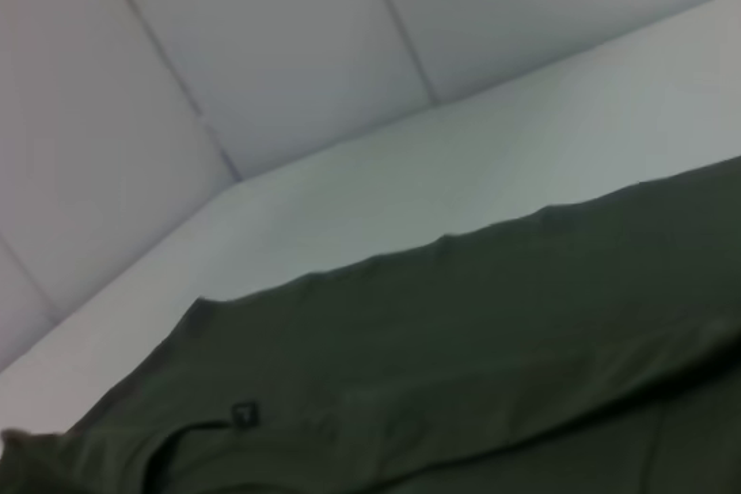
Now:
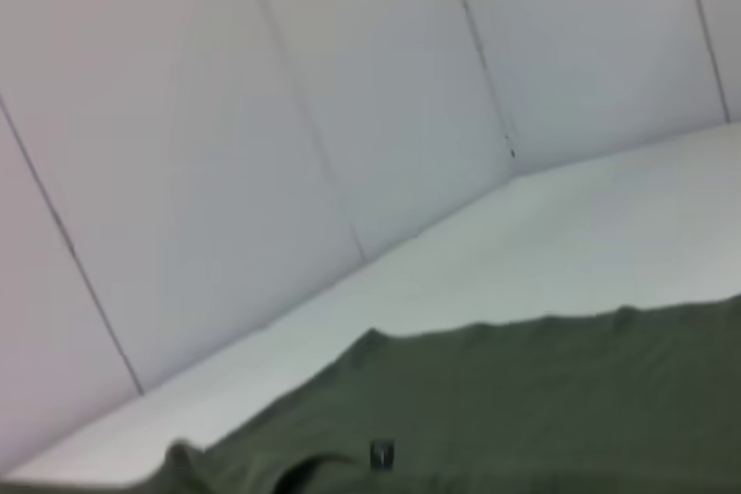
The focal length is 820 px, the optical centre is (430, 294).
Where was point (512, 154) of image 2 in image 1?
[224, 159]
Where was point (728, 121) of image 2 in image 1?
[435, 104]
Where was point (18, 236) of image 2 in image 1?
out of view
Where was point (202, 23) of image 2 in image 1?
out of view
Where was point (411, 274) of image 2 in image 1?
[101, 344]
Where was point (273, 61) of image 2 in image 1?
out of view
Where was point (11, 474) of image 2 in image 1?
out of view
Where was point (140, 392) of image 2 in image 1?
out of view
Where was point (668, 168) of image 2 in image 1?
[380, 171]
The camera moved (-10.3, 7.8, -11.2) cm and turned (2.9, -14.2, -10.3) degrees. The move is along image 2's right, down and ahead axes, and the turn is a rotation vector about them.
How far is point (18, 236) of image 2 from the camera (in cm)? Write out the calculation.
In image 1: out of view, so can't triangulate
Depth by eye ≈ 89.4 cm
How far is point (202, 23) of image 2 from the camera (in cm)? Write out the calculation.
In image 1: out of view, so can't triangulate
Depth by eye ≈ 105.1 cm
